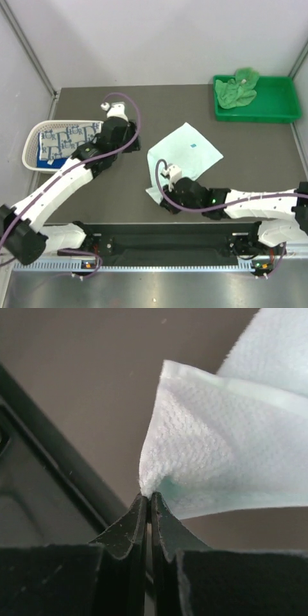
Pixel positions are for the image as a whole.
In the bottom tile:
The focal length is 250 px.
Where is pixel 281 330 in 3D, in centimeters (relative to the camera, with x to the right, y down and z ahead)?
(8.8, -9.0, 17.0)

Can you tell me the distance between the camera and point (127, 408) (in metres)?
0.23

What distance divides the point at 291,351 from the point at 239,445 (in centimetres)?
7.6

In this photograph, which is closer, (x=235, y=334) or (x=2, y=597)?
(x=2, y=597)

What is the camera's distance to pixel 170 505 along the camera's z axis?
0.16 m

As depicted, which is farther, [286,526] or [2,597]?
[286,526]

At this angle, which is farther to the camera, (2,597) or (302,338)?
(302,338)

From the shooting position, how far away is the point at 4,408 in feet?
0.92

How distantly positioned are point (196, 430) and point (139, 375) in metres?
0.10

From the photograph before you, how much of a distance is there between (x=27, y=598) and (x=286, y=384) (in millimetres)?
188

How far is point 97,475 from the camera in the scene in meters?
0.24

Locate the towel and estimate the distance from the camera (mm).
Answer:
[246,449], 160 mm

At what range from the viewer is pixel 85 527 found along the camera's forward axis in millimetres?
240

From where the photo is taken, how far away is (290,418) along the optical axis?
0.537 feet

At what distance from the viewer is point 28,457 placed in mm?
267

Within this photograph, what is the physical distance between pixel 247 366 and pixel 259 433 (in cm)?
5.1

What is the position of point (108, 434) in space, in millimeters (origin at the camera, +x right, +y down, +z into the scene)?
(-43, -25, 235)

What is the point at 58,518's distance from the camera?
9.91 inches
